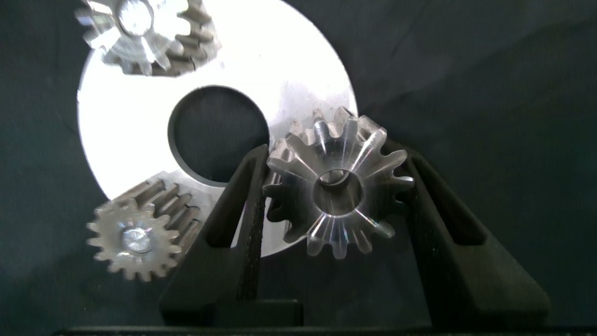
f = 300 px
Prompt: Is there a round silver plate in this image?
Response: yes

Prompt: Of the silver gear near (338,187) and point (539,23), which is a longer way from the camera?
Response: point (539,23)

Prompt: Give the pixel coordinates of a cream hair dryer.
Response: not in the image

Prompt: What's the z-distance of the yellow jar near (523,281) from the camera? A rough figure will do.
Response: not in view

